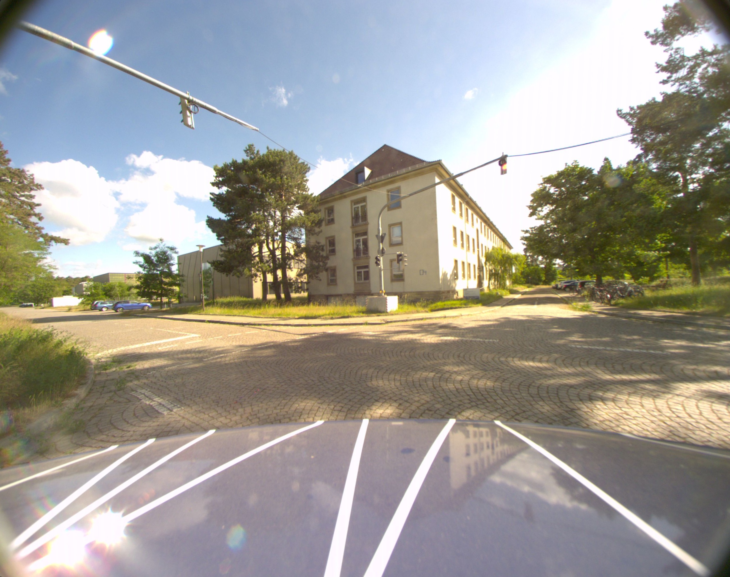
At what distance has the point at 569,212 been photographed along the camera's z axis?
73.1 feet

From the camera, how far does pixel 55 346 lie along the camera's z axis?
6.19 meters

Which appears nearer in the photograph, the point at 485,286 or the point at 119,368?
the point at 119,368

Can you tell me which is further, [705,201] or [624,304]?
[624,304]

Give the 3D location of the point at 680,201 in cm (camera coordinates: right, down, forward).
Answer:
(1180, -336, 962)

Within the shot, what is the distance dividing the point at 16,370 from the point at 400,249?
22838 mm

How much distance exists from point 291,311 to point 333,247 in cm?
1518

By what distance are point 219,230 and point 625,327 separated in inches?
1109

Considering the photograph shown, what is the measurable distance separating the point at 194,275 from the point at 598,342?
59049 millimetres

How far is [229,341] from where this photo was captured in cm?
913

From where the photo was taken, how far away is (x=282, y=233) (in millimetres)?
27817

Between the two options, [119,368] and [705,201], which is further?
[705,201]

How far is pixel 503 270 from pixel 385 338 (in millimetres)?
34223

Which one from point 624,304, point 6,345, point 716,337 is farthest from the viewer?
point 624,304

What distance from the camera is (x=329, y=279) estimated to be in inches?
1181

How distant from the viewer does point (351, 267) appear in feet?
92.1

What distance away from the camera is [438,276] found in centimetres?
2258

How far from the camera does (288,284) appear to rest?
933 inches

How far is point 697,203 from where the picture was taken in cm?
929

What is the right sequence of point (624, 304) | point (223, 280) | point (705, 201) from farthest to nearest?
point (223, 280) → point (624, 304) → point (705, 201)

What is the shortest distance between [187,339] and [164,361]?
341 centimetres

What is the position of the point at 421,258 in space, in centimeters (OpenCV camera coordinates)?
(500, -302, 2345)

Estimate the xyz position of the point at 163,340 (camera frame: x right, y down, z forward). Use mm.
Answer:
(-7866, 1891, 9950)
